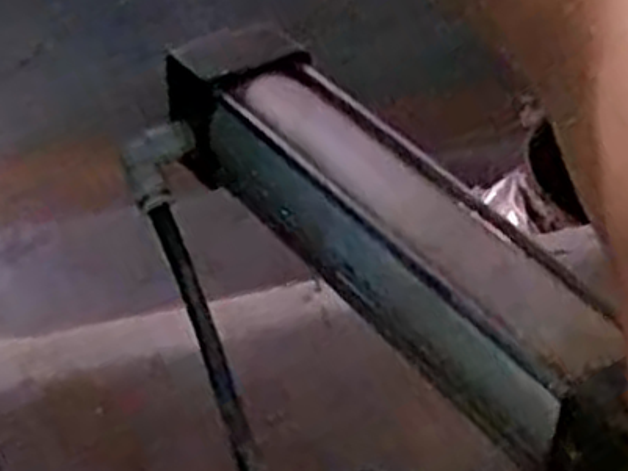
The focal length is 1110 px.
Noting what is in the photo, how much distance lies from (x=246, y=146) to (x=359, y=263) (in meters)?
0.070

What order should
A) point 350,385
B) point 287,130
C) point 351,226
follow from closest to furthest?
point 351,226 → point 287,130 → point 350,385

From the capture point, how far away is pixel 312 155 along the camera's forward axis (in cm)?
39.5

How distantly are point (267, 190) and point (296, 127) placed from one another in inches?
1.01

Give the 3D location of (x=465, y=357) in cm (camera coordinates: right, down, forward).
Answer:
(4.7, 3.7, 33.9)

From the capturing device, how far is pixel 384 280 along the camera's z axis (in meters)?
0.363

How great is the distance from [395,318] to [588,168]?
0.144m

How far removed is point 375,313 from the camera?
378mm

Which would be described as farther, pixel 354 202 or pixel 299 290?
pixel 299 290

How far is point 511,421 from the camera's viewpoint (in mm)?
327

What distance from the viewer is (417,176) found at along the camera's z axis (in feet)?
1.269

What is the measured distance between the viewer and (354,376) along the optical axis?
71.9 centimetres

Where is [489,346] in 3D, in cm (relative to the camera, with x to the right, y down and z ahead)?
(5.2, 3.3, 32.7)

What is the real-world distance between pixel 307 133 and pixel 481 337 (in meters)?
0.114

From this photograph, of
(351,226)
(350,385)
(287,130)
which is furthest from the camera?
(350,385)

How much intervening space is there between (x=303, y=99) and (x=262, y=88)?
16 millimetres

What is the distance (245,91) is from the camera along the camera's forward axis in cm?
41.8

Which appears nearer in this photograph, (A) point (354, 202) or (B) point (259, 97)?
(A) point (354, 202)

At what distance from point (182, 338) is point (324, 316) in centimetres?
9.4

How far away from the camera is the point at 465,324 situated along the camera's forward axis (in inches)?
13.12

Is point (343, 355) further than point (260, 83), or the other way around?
point (343, 355)

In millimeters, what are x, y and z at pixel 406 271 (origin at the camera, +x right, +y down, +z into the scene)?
(29, 11, 352)

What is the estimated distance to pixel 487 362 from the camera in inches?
12.96
